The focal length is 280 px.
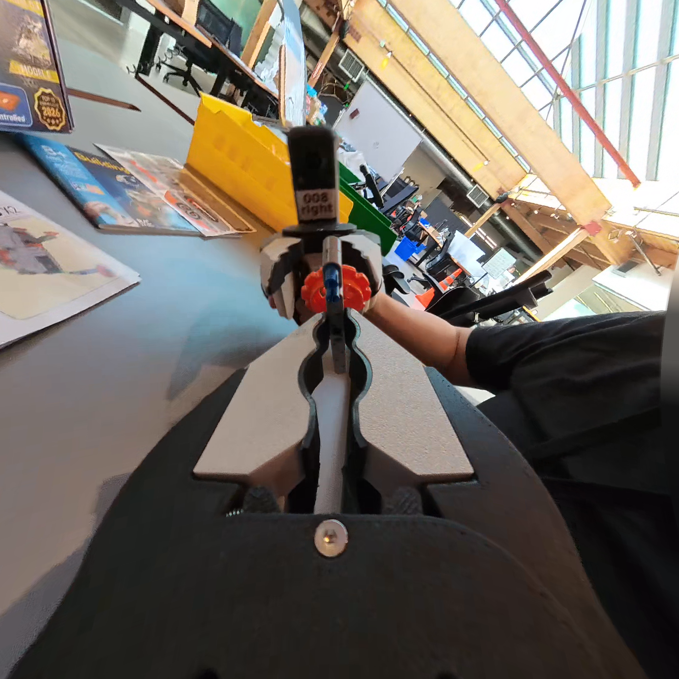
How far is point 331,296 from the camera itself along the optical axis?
120 mm

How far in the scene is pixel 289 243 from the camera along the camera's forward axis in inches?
9.23

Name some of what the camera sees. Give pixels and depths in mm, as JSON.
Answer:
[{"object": "thin grey beam", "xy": [340, 352], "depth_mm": 144}, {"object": "printed box", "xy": [29, 66], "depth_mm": 234}, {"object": "grey table", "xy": [165, 294], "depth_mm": 251}, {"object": "green bin", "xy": [364, 209], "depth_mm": 827}, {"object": "orange toothed wheel", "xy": [316, 294], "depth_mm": 149}, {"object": "open instruction sheet", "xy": [55, 272], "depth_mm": 198}]

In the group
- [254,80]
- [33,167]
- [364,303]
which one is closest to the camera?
[364,303]

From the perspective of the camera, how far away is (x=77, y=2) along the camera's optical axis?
10.928 feet

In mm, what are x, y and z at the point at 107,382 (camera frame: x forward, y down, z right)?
(173, 26, -141)

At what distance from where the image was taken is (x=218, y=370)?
0.760 feet

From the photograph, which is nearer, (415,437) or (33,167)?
(415,437)

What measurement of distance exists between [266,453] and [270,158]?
505 millimetres

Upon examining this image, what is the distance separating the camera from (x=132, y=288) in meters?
0.232

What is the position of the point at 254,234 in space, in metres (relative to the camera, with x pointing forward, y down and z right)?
(0.454, -0.168, -0.136)

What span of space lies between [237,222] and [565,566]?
1.620 feet

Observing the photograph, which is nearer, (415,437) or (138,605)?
(138,605)

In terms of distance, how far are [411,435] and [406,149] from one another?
413.9 cm

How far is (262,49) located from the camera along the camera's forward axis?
4840mm

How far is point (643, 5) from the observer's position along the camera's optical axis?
3881 millimetres

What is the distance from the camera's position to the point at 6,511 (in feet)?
0.384

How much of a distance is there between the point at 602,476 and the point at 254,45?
22.753 ft
